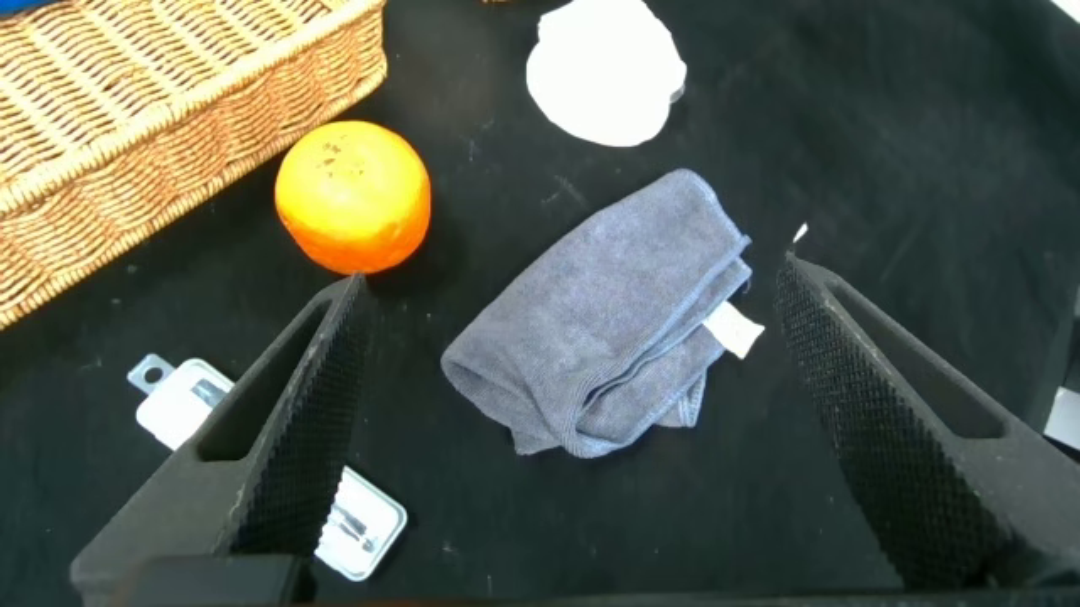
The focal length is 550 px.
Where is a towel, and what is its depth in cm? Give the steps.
Position in the image: (608, 321)
Endpoints: (548, 249), (696, 417)
Span in pixels = sqrt((696 - 548)**2 + (417 - 249)**2) = 224 px
Physical span ~ 12.0 cm
Depth = focal length * physical span / span in pixels = 550 * 12.0 / 224 = 29.5 cm
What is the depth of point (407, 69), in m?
0.340
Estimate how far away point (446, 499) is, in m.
0.256
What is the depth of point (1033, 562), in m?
0.061
